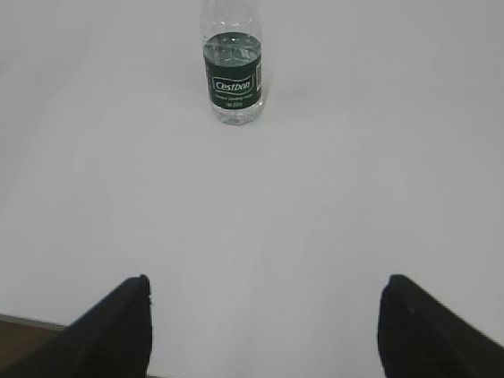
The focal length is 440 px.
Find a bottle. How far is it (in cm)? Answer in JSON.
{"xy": [232, 68], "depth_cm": 42.5}
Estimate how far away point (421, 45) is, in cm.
56.9
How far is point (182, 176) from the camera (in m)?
0.438
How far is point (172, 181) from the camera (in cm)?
43.5
